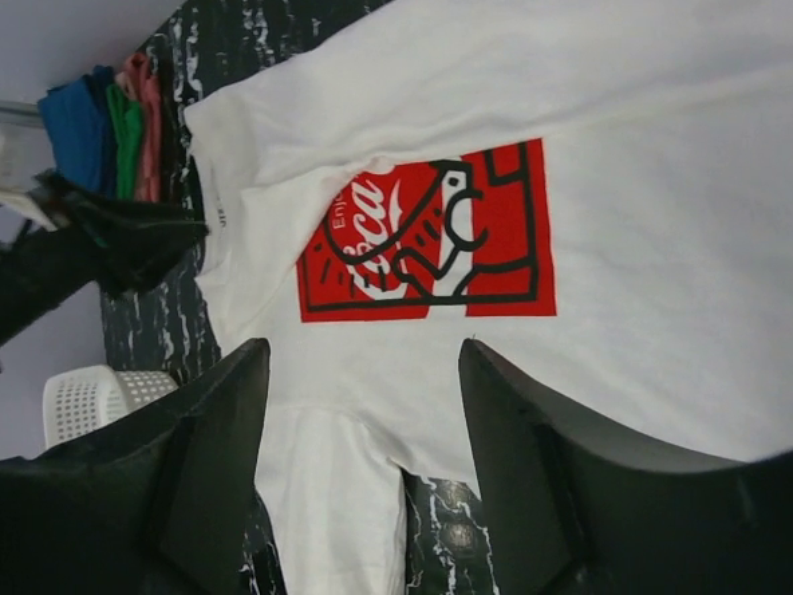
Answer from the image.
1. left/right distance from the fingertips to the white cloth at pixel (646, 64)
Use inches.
right 6.1 in
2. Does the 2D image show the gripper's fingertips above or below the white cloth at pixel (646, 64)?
below
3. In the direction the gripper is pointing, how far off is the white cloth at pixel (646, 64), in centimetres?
19.1 cm
